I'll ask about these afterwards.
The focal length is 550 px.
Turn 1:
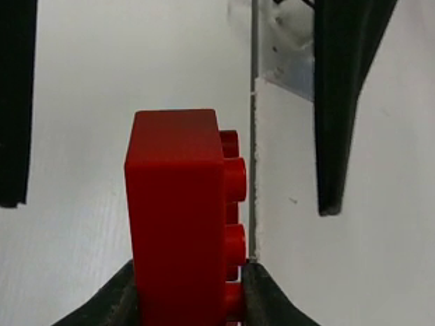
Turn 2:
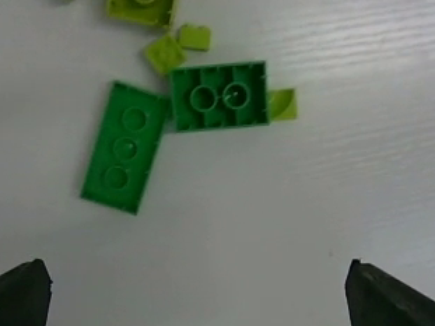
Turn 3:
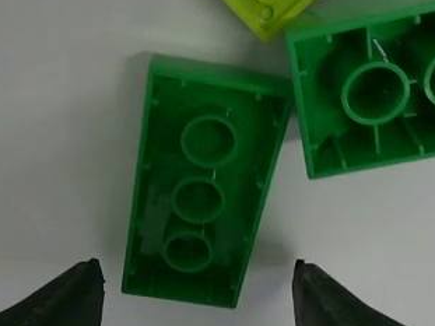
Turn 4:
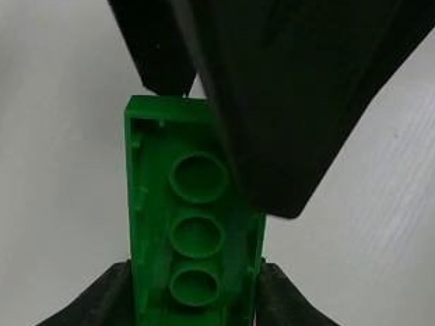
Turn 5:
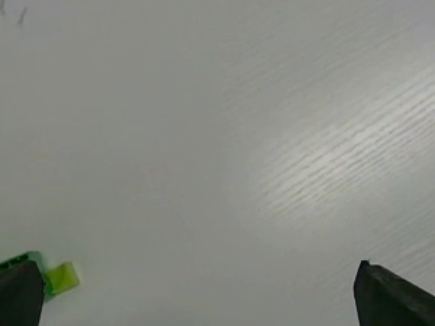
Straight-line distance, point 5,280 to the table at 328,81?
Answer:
28.3 centimeters
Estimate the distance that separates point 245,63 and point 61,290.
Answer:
19.1 centimeters
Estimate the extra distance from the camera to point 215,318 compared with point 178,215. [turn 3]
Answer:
3.2 centimeters
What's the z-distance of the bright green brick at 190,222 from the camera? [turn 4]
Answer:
12.9 centimeters
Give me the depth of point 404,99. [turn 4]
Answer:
35.7 centimeters
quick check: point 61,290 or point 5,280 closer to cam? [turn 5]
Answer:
point 5,280
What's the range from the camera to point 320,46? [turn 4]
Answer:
8.8 centimeters
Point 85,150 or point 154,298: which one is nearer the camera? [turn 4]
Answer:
point 154,298
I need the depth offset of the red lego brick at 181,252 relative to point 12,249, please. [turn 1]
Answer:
-23.0 centimeters
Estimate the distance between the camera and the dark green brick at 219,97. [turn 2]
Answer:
27.6 centimeters
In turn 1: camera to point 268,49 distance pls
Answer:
57.0 centimeters
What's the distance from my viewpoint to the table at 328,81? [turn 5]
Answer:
37.0 centimeters
